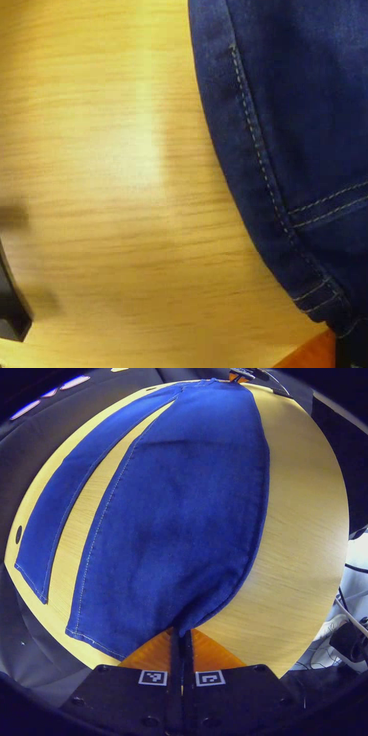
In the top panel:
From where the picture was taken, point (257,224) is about 112 mm away.
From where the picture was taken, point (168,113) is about 112 mm away.
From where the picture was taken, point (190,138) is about 113 mm away.
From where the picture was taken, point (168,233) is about 118 mm away.
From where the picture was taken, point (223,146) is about 109 mm away.
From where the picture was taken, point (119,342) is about 125 mm away.
